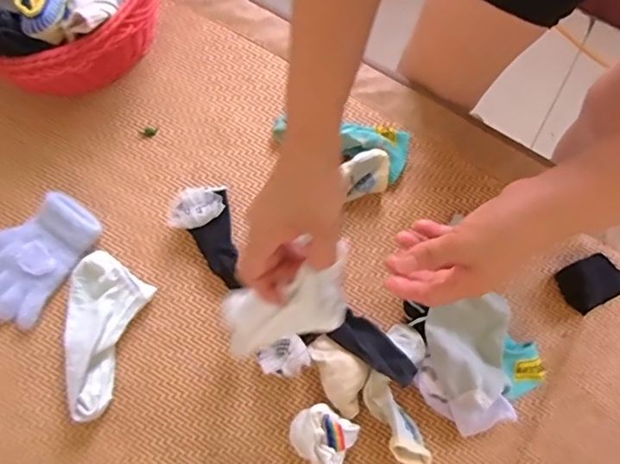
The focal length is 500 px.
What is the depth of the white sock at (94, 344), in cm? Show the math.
Edge pixels: (130, 271), (70, 417)
Physical size ≈ 17.0 cm
Size in the image = sqrt((130 - 70)^2 + (417 - 271)^2) = 158 px
Distance = focal length * physical size / size in the image = 500 * 17.0 / 158 = 53.8 cm
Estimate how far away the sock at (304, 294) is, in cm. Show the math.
Edge pixels: (223, 319), (347, 259)
Physical size ≈ 12.3 cm
Size in the image = sqrt((347 - 223)^2 + (319 - 259)^2) = 138 px
Distance = focal length * physical size / size in the image = 500 * 12.3 / 138 = 44.6 cm
